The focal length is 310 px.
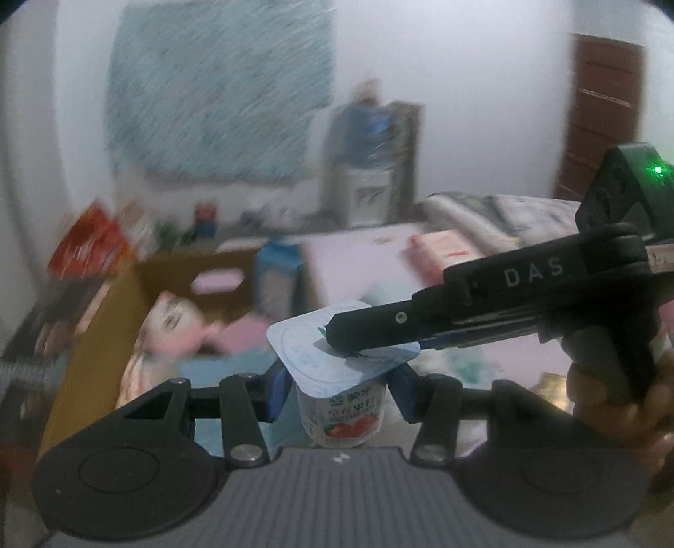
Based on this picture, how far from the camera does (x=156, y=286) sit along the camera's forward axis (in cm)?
45.2

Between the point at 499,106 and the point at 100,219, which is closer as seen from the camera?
the point at 100,219

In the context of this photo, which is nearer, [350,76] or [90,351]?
[90,351]

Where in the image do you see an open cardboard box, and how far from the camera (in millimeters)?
(97, 329), 307 millimeters

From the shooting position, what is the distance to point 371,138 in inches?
64.59

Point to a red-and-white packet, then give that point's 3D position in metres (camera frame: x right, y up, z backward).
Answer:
[442, 253], at (0.201, 0.060, -0.608)

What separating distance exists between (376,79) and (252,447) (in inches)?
74.35

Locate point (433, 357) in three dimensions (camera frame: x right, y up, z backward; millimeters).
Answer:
(96, -78, -317)

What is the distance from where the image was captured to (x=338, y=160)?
1.853 metres

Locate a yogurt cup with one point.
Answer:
[342, 407]

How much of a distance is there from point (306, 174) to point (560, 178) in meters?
2.345

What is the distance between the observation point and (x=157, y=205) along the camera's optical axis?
1.652m

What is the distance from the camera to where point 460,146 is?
199.4 centimetres

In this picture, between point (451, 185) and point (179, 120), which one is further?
point (451, 185)

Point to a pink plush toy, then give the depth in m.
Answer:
(169, 333), 0.377 m

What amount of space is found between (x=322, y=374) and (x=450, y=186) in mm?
2309

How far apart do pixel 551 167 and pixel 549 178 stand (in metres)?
0.107

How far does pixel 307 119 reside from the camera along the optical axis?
1.683 m

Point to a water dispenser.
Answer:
(371, 169)

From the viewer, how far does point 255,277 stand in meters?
0.455

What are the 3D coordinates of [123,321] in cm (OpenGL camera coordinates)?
(-31.7, -5.5, -37.5)

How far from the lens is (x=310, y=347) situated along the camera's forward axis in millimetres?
129
